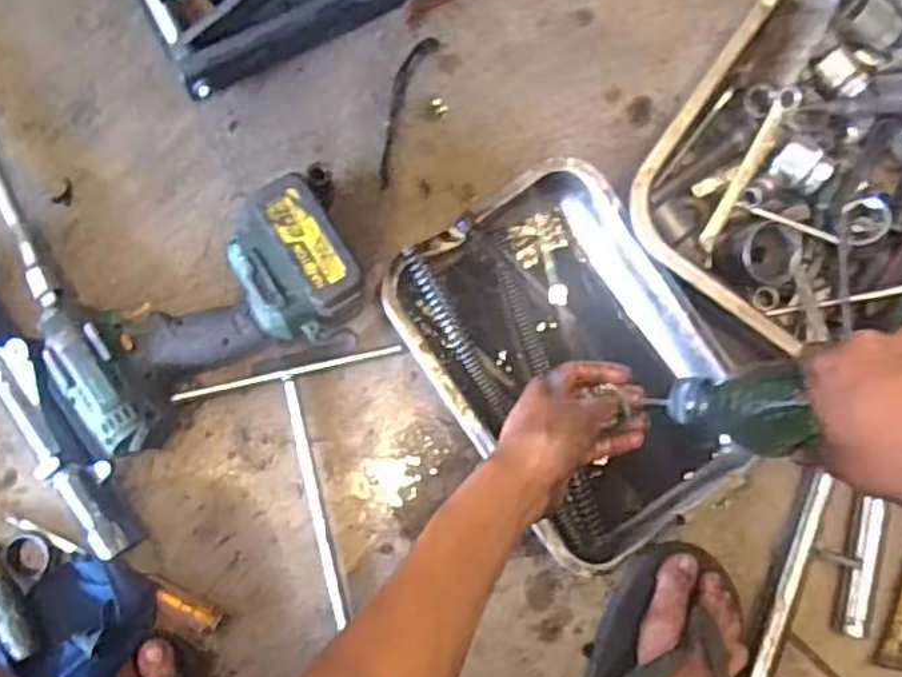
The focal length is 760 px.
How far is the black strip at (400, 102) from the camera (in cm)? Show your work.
Opposite edges: (437, 38), (380, 188)
Physical span ≈ 14.0 cm
Span in the image = √((437 − 380)² + (188 − 38)²) = 160 px
Distance from the camera = focal length × physical span / span in the image = 760 × 14.0 / 160 = 66.5 cm
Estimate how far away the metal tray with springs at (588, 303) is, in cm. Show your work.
Opposite edges: (468, 214), (677, 519)
Physical span ≈ 30.6 cm
Span in the image = √((677 − 468)² + (519 − 214)²) = 370 px
Distance from the camera = focal length × physical span / span in the image = 760 × 30.6 / 370 = 62.9 cm
